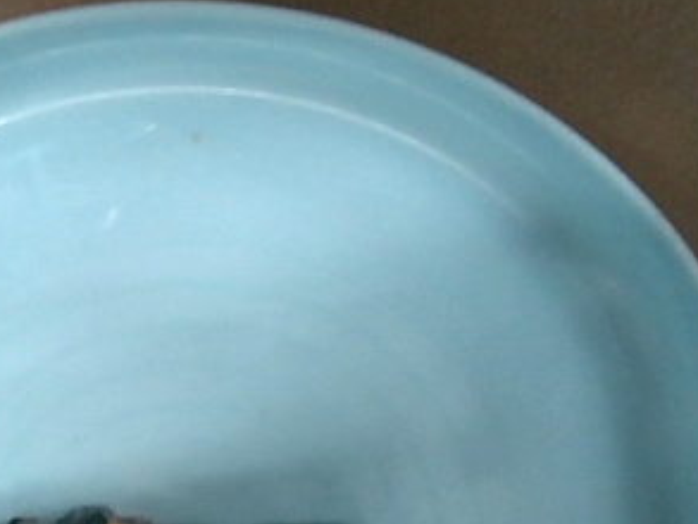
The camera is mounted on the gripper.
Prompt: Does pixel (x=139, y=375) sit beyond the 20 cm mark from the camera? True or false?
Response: False.

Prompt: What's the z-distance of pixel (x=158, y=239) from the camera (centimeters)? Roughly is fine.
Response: Roughly 14 cm from the viewpoint.

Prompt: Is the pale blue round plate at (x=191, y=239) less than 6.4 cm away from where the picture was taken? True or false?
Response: False.

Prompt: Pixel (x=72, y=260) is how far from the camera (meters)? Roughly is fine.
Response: The camera is 0.14 m from pixel (x=72, y=260).

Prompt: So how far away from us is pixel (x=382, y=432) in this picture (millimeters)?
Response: Somewhere near 152 mm.

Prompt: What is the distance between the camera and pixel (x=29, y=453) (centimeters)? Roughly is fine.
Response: 15 cm from the camera.

